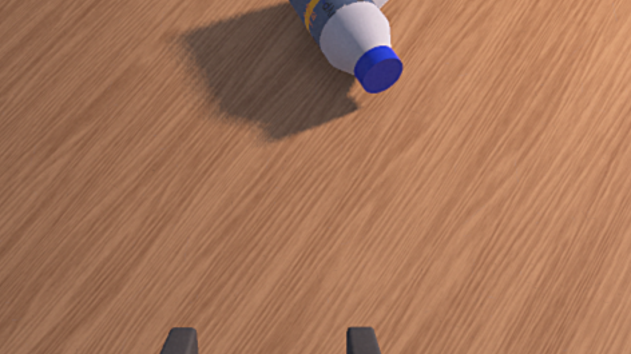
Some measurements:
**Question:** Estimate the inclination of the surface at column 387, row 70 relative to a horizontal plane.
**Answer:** 90°.

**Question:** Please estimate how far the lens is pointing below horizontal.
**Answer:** 56°.

